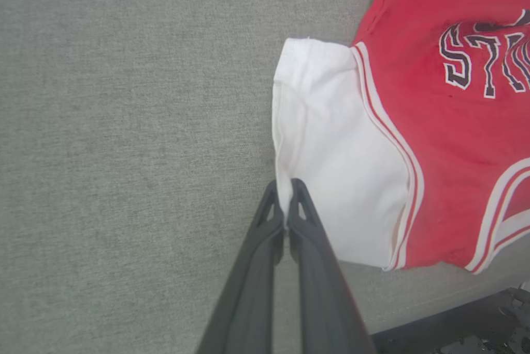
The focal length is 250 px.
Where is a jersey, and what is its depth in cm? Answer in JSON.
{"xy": [491, 67], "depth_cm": 22.1}
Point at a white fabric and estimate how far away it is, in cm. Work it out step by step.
Pixel: (337, 152)
Edge pixels: (340, 45), (340, 259)
Size in pixels = 259 − 45 = 214 px
True size ≈ 15.2 cm
Distance = focal length × true size ÷ size in pixels = 250 × 15.2 ÷ 214 = 17.8 cm
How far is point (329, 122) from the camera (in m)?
0.171
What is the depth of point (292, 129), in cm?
15.9
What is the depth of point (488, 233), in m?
0.194
